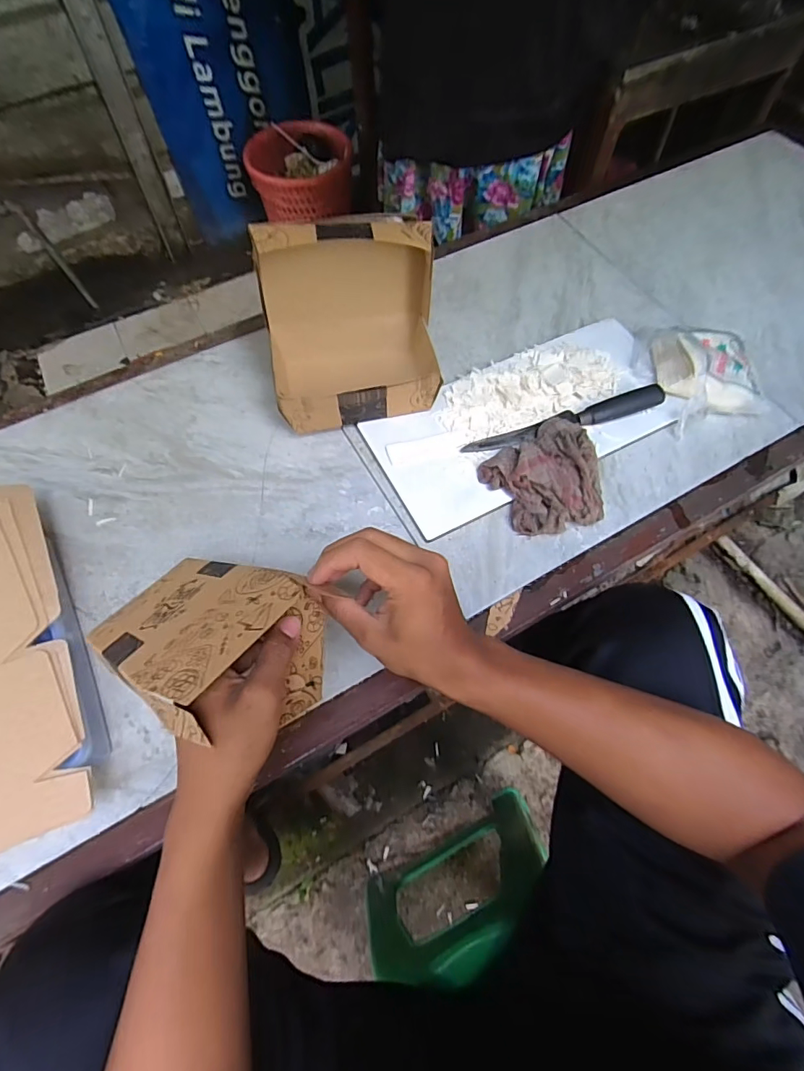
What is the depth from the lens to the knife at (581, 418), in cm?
57.2
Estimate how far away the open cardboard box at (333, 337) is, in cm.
53.5
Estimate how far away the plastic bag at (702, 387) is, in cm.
60.6
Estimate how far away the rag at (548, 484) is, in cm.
53.8
